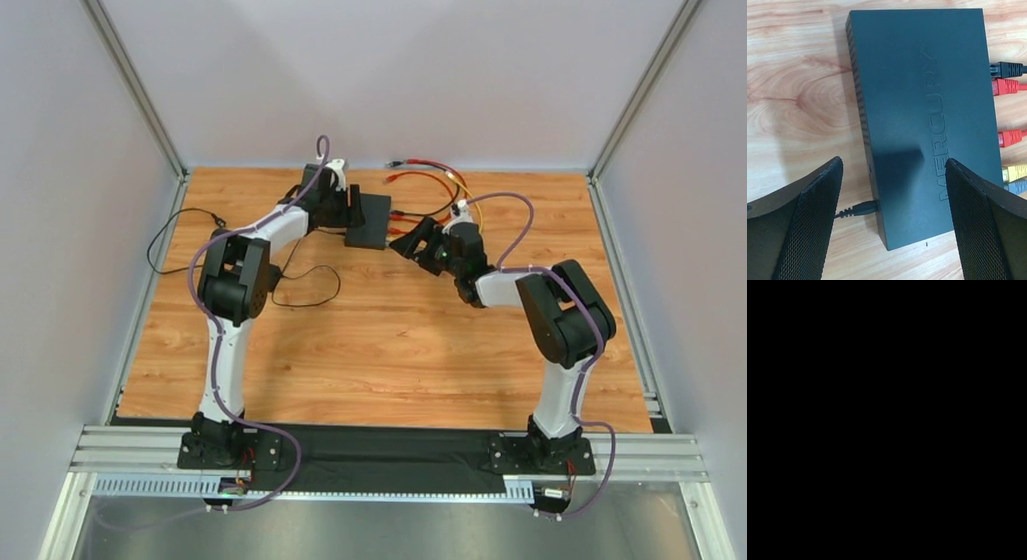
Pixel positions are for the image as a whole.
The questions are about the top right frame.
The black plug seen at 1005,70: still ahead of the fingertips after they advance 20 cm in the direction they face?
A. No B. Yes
A

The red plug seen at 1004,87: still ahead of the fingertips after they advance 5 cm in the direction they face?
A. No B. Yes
B

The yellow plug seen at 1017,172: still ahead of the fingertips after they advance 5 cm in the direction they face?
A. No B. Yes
A

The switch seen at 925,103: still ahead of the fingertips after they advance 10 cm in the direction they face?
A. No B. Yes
A

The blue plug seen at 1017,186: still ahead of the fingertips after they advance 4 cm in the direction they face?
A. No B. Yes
A

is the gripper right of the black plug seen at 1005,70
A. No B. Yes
A

